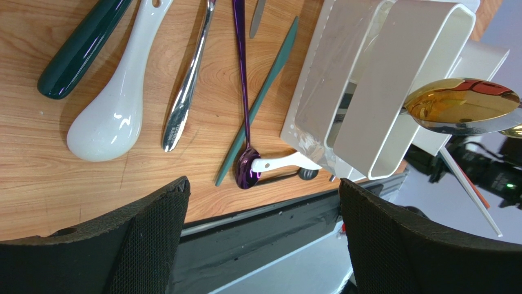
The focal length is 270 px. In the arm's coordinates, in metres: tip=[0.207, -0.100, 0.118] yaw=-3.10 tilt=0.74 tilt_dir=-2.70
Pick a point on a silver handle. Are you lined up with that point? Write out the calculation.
Silver handle: pixel (183, 98)
Spot straight below the gripper: (179, 113)
Gap right in the picture ≈ 0.005 m
Gap up in the picture ≈ 0.012 m
Picture right, in the arm's axes = (cos(yaw), sin(yaw)) = (cos(-3.10), sin(-3.10)) = (-0.999, -0.042)
Picture up, in the arm's axes = (-sin(yaw), cos(yaw)) = (0.042, -0.999)
Move = gap right × picture right + gap up × picture up = 0.005 × (-0.999, -0.042) + 0.012 × (0.042, -0.999) = (-0.004, -0.012) m
Target = tip + move = (0.207, -0.100) + (-0.004, -0.012) = (0.203, -0.112) m
Distance to move = √((-0.004)² + (-0.012)²) = 0.013 m
Lined up (within 0.02 m)? 0.013 < 0.02, so yes
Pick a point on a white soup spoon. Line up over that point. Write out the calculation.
White soup spoon: pixel (110, 123)
Spot straight below the gripper: (179, 113)
Gap right in the picture ≈ -0.052 m
Gap up in the picture ≈ 0.014 m (as if seen from straight overhead; perspective puts the point's pixel below the landing spot)
Picture right, in the arm's axes = (cos(yaw), sin(yaw)) = (cos(-3.10), sin(-3.10)) = (-0.999, -0.042)
Picture up, in the arm's axes = (-sin(yaw), cos(yaw)) = (0.042, -0.999)
Move = gap right × picture right + gap up × picture up = -0.052 × (-0.999, -0.042) + 0.014 × (0.042, -0.999) = (0.053, -0.012) m
Target = tip + move = (0.207, -0.100) + (0.053, -0.012) = (0.260, -0.112) m
Distance to move = √(0.053² + (-0.012)²) = 0.054 m
Lined up before moving (within 0.02 m)? 0.054 ≥ 0.02, so no
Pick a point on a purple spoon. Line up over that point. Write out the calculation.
Purple spoon: pixel (243, 74)
Spot straight below the gripper: (179, 113)
Gap right in the picture ≈ 0.066 m
Gap up in the picture ≈ 0.018 m
Picture right, in the arm's axes = (cos(yaw), sin(yaw)) = (cos(-3.10), sin(-3.10)) = (-0.999, -0.042)
Picture up, in the arm's axes = (-sin(yaw), cos(yaw)) = (0.042, -0.999)
Move = gap right × picture right + gap up × picture up = 0.066 × (-0.999, -0.042) + 0.018 × (0.042, -0.999) = (-0.065, -0.021) m
Target = tip + move = (0.207, -0.100) + (-0.065, -0.021) = (0.142, -0.121) m
Distance to move = √((-0.065)² + (-0.021)²) = 0.068 m
Lined up before moving (within 0.02 m)? 0.068 ≥ 0.02, so no
